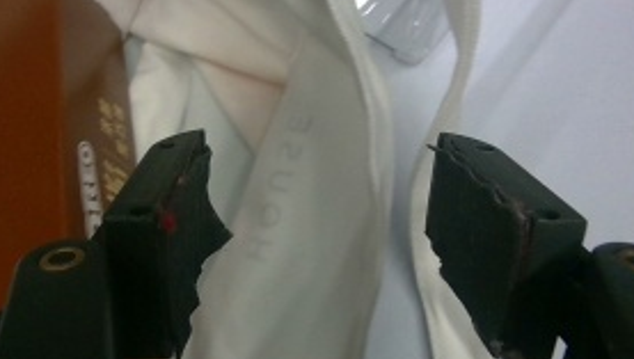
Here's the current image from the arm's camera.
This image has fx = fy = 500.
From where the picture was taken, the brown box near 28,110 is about 159 millimeters away.
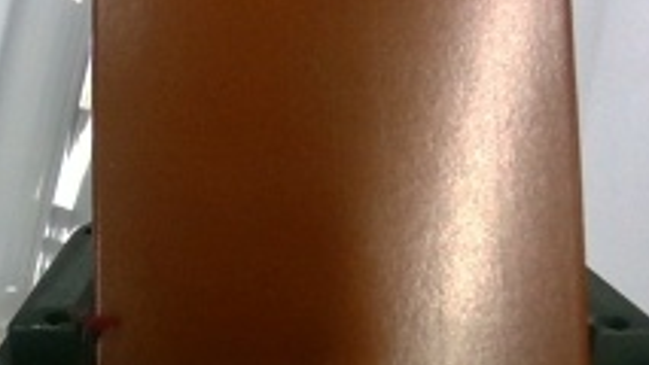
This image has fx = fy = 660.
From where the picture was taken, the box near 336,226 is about 74 millimeters away.
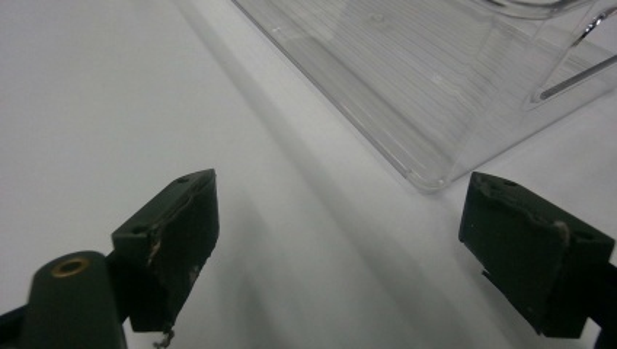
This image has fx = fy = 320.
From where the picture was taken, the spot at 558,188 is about 146 millimeters away.
